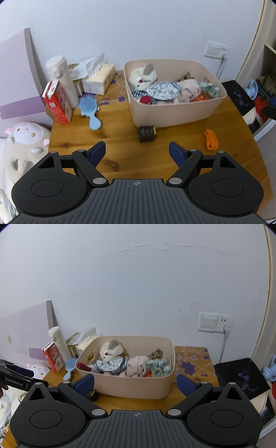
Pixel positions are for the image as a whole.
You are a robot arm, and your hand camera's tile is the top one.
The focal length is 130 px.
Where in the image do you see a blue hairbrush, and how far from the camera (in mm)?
(89, 108), 375 mm

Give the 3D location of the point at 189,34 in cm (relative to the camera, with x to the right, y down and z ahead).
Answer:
(22.6, -34.9, 45.4)

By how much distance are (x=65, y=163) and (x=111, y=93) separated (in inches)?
15.42

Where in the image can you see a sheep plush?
[26,141]

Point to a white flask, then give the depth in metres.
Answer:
[60,77], 0.296 metres

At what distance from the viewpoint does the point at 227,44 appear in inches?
19.55

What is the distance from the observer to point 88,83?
1.345 ft

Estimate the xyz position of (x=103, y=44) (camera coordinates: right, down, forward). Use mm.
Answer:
(-136, -272, 439)

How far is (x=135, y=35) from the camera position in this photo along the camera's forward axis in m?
0.432

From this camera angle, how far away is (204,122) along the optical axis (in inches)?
15.70

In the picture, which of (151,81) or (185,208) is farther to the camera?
(151,81)

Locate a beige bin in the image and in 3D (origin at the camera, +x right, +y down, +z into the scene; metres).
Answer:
(181,113), at (0.109, -0.002, 0.316)

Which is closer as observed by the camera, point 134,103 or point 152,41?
point 134,103

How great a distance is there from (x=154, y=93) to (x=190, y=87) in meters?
0.110

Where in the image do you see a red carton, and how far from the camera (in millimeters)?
(57, 101), 287 millimeters

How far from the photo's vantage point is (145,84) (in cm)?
40.3

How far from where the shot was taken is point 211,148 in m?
0.325

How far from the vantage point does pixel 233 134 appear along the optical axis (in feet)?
1.204

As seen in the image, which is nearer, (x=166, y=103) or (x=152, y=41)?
(x=166, y=103)

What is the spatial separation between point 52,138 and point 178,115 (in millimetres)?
366

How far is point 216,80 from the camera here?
0.368 metres

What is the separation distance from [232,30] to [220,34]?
0.319ft

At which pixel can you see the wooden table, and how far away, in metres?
(120, 137), 0.343 metres
